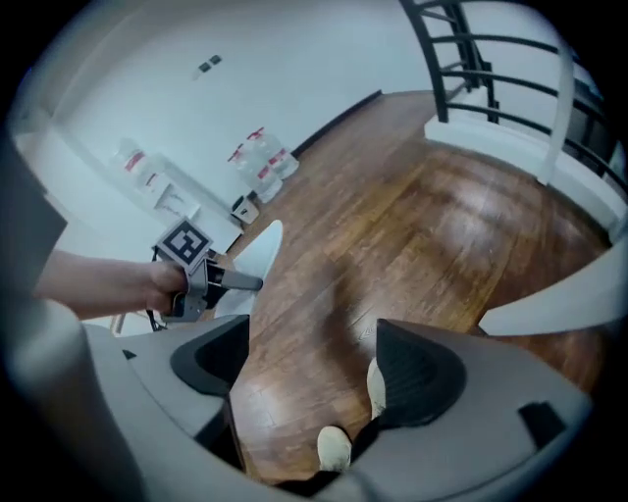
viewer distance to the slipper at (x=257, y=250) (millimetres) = 342
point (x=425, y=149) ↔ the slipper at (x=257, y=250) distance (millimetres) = 1031
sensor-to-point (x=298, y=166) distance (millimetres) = 1440
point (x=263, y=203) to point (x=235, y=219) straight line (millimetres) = 375
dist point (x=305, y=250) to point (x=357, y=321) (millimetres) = 431
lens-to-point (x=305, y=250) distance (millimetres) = 771
